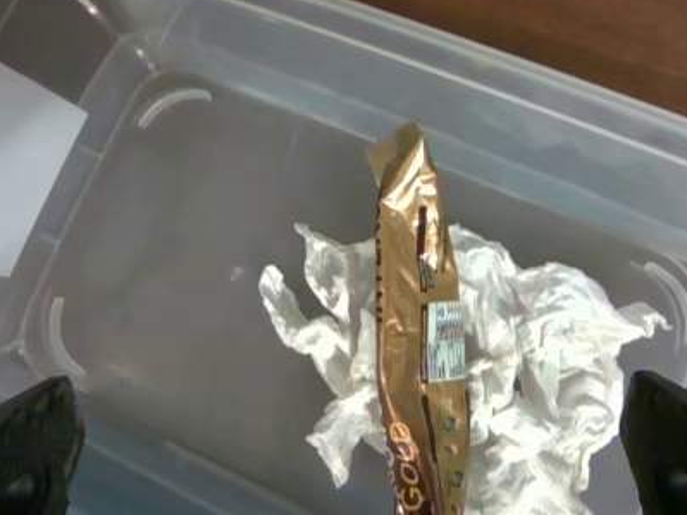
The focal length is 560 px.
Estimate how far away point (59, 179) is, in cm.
25.8
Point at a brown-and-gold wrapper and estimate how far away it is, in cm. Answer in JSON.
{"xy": [420, 340], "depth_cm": 21.0}
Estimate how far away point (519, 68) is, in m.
0.17
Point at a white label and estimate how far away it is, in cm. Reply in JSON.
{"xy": [445, 310], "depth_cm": 21.7}
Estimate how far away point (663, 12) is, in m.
0.28
